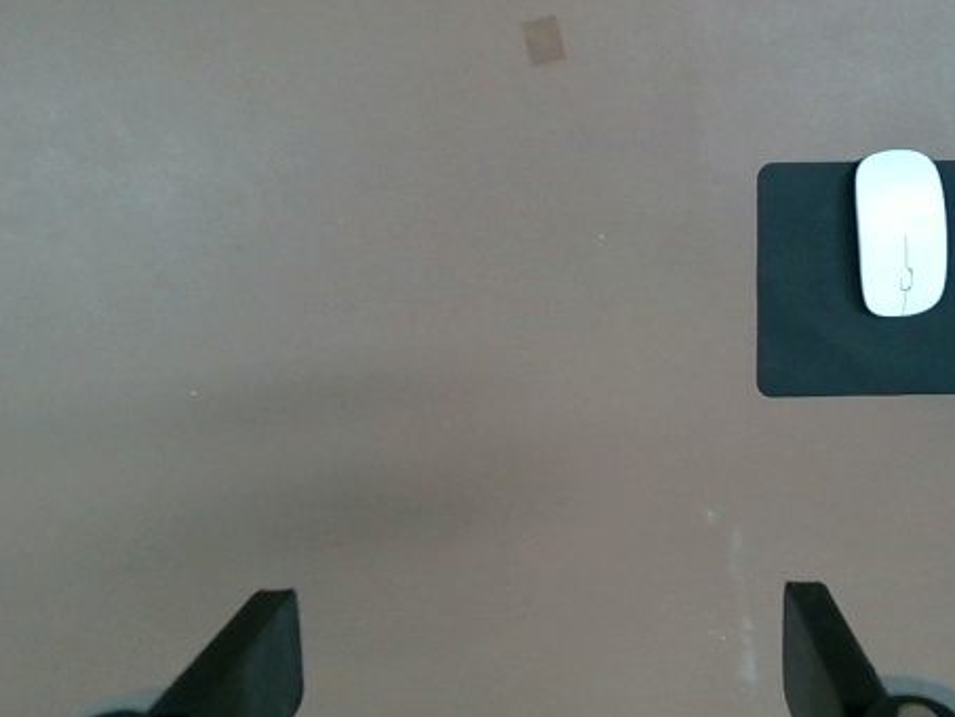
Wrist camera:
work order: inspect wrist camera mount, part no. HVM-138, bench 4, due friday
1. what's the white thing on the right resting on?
a dark mat
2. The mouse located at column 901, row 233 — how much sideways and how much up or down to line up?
right: 21.2 cm, then up: 6.8 cm
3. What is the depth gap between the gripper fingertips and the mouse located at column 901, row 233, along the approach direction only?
38.6 cm
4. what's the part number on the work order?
HVM-138
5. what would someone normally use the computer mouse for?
moving a cursor and clicking
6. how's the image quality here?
it's a bit soft and grainy, with dull, uneven lighting.
